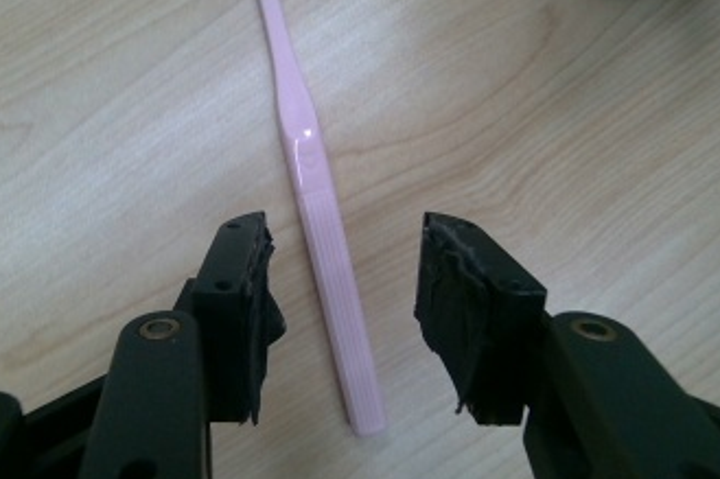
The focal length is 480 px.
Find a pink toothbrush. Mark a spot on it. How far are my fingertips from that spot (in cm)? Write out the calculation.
Where the fingertips would meet: pixel (340, 253), depth ≈ 11.2 cm
Pink toothbrush: pixel (327, 254), depth ≈ 15.3 cm
Ahead = object depth - fingertip depth = 15.3 - 11.2 = 4.1 cm
Right of the fingertips ≈ 0.0 cm
Down from the fingertips ≈ 0.1 cm
Straight-line distance = sqrt(ahead^2 + right^2 + down^2) = sqrt(4.1^2 + 0.0^2 + 0.1^2) = 4.1 cm
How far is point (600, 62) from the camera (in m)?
0.163
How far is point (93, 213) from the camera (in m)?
0.148
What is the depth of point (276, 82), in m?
0.149
